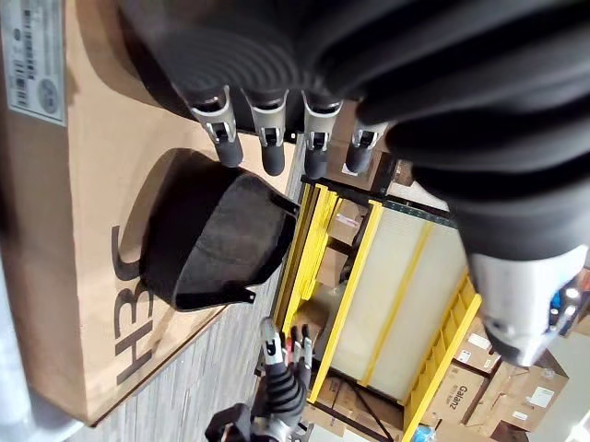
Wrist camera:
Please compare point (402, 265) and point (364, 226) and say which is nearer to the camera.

That would be point (364, 226).

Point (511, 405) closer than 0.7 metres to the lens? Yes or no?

No

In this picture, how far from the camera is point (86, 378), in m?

Its depth is about 0.25 metres.

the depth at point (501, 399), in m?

Close to 1.74 metres.

